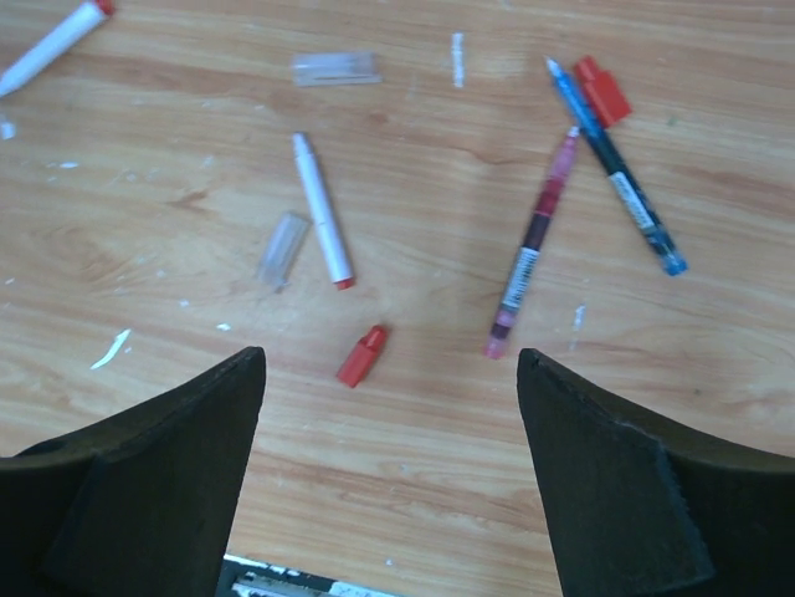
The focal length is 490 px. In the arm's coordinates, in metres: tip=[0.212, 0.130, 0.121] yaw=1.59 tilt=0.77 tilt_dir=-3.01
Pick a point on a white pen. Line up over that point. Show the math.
White pen: at (329, 236)
Spot straight below the gripper: (402, 312)
Offset right in the picture: about -0.037 m
Offset up in the picture: about 0.040 m
Picture right, in the arm's axes = (cos(yaw), sin(yaw)) = (cos(1.59), sin(1.59)) = (-0.019, 1.000)
Picture up, in the arm's axes = (-sin(yaw), cos(yaw)) = (-1.000, -0.019)
Move = offset right * picture right + offset up * picture up = -0.037 * (-0.019, 1.000) + 0.040 * (-1.000, -0.019) = (-0.039, -0.038) m
New position = tip + move = (0.212, 0.130) + (-0.039, -0.038) = (0.173, 0.092) m
Distance to move = sqrt((-0.039)^2 + (-0.038)^2) = 0.054 m
Lined up already (within 0.02 m)? 0.054 >= 0.02, so no
